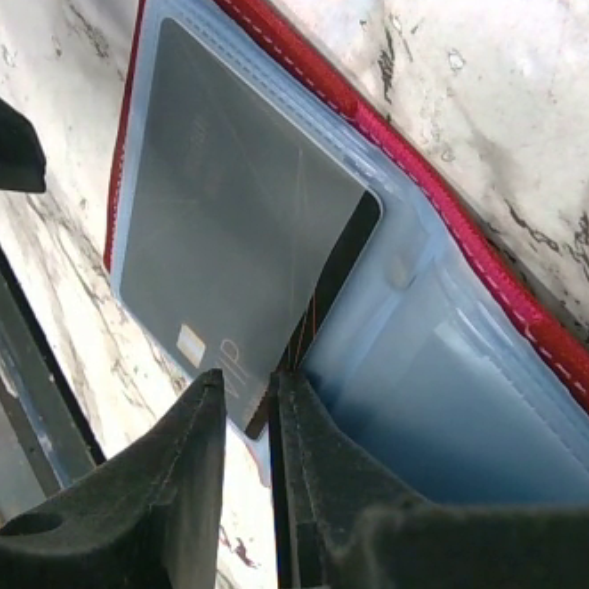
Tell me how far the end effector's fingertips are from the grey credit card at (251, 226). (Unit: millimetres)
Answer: 36 mm.
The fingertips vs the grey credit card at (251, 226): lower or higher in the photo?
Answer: Lower.
